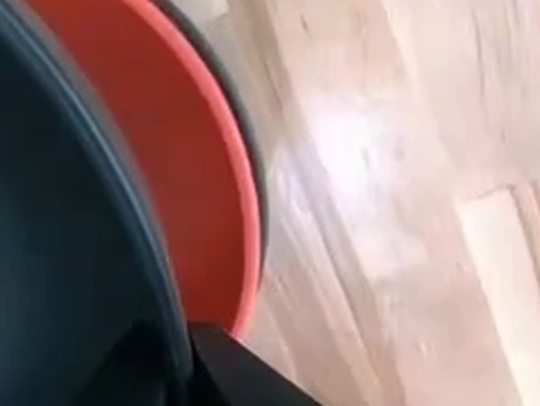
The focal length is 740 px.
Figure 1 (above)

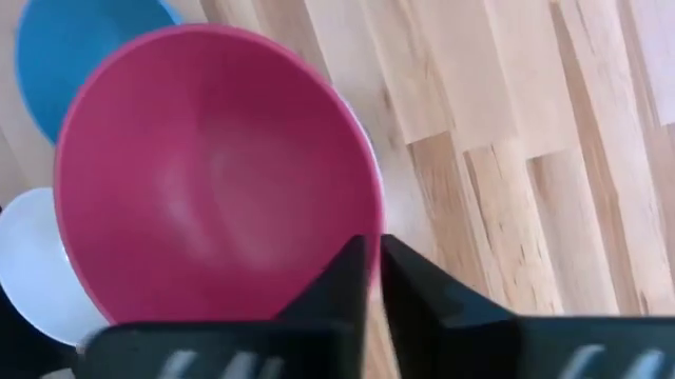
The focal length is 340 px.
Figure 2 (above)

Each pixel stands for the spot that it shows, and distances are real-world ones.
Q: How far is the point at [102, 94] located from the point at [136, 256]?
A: 0.065m
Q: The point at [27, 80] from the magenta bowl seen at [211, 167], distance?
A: 0.232m
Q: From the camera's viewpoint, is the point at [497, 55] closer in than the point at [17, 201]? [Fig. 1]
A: no
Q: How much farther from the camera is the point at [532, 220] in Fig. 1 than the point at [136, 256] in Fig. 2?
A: 0.122m
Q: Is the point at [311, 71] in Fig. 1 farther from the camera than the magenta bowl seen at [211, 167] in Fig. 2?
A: yes
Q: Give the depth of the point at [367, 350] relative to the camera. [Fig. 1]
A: 0.280m
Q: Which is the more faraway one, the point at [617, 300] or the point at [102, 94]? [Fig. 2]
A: the point at [617, 300]
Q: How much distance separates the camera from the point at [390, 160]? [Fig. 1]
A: 0.258m
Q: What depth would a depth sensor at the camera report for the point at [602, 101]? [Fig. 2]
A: 0.268m
